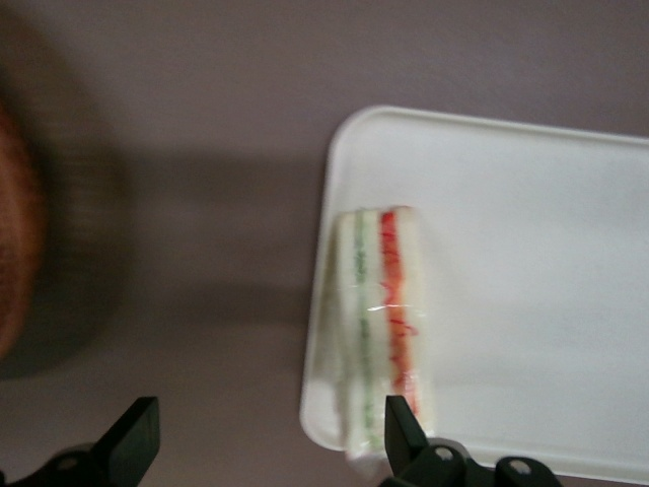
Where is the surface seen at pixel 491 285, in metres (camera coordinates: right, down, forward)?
(0.121, 0.027, 0.289)

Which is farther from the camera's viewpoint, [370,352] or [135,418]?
[370,352]

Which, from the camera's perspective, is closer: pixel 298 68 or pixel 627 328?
pixel 298 68

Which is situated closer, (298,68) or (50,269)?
(298,68)

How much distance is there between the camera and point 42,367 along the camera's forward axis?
0.321 m

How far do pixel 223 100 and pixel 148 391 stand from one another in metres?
0.241

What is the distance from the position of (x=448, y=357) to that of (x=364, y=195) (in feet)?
0.475

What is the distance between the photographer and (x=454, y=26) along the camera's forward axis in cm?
24.1

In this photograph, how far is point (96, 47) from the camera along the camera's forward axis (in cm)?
25.0

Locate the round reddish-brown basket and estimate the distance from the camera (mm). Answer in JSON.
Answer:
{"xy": [11, 233], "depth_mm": 228}

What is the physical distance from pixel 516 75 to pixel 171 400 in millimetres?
354

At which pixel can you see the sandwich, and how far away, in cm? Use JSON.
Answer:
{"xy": [383, 325], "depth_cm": 23.2}

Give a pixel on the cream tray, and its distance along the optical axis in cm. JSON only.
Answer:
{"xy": [528, 255], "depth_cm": 28.1}

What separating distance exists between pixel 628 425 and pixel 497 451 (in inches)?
4.17

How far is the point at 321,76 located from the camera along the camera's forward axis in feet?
0.828

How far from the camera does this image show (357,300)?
9.50 inches

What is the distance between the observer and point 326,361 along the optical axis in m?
0.310

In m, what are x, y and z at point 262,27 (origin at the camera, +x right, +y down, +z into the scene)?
(-0.041, -0.138, 0.245)

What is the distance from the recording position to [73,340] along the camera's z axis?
312 millimetres

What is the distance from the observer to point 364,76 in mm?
252
